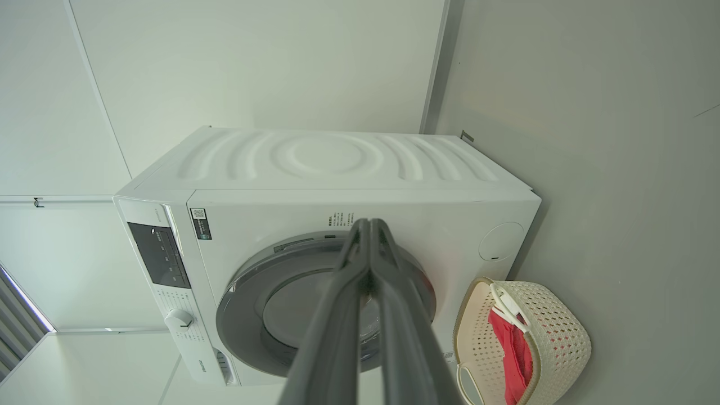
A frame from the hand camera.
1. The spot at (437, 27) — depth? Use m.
The spot at (437, 27) sits about 0.831 m away.
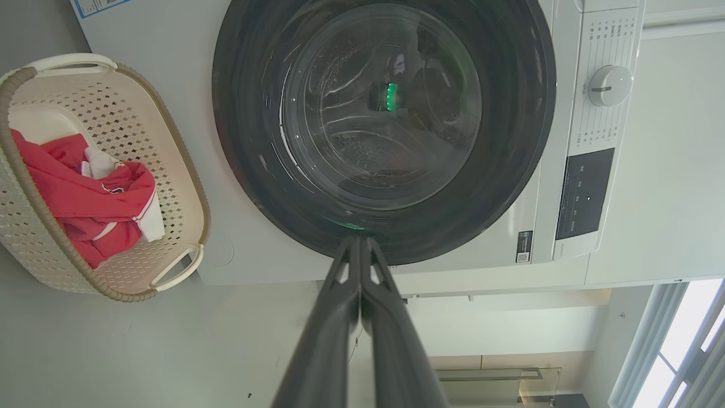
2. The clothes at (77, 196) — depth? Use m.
The clothes at (77, 196) sits about 0.330 m away.
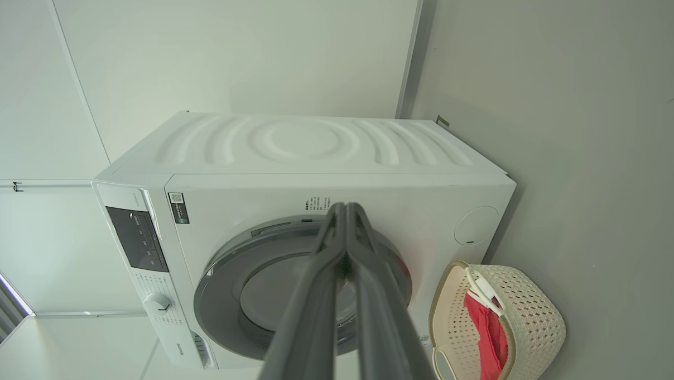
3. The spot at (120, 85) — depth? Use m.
The spot at (120, 85) sits about 0.869 m away.
